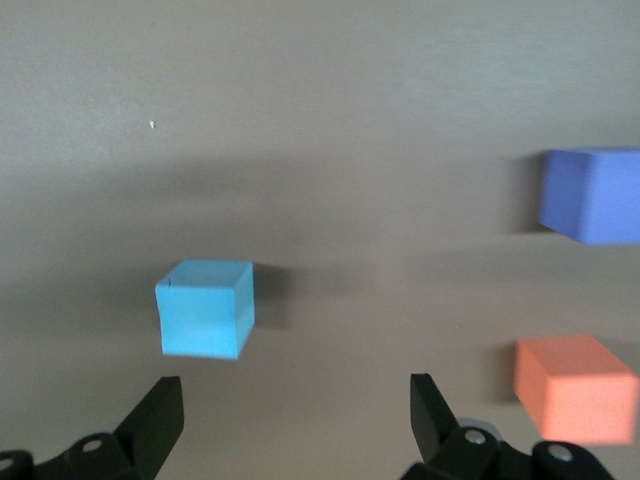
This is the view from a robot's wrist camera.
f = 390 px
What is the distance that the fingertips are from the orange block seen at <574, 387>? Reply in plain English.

The gap from the gripper tips to the orange block seen at <574, 387> is around 246 millimetres.

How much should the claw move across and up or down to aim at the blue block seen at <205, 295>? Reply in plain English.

The sideways and vertical offset from the gripper's axis to the blue block seen at <205, 295> is 73 millimetres to the left and 7 millimetres up.

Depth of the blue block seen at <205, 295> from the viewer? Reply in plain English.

The picture puts the blue block seen at <205, 295> at a depth of 281 millimetres.

